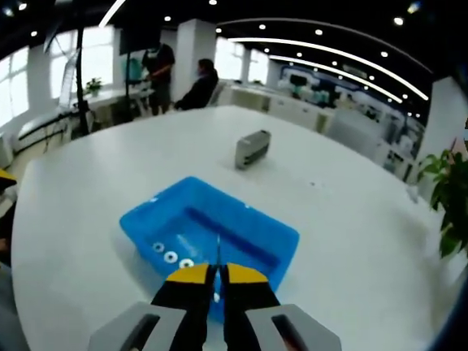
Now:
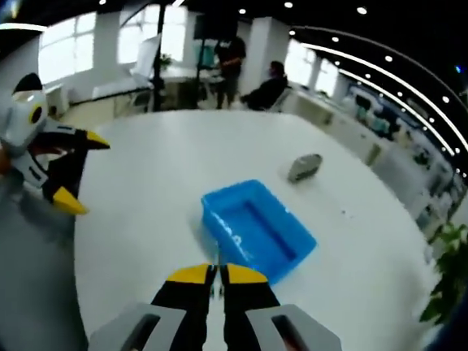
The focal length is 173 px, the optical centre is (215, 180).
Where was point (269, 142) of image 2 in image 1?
[206, 135]
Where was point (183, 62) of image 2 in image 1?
[114, 84]
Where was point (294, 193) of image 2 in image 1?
[247, 181]
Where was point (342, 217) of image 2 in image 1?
[312, 190]
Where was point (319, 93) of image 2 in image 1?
[253, 83]
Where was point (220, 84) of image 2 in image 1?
[152, 97]
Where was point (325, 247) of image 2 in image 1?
[306, 232]
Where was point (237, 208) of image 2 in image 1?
[178, 221]
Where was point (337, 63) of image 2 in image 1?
[267, 50]
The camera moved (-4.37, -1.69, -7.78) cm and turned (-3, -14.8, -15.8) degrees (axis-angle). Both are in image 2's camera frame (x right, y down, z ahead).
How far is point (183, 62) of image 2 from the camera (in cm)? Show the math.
In image 1: (114, 84)
Lens distortion: too large to triangulate
Depth by eye ~ 336.5 cm
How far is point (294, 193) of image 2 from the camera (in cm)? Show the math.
In image 1: (247, 181)
Lens distortion: too large to triangulate
Depth by eye ~ 39.7 cm
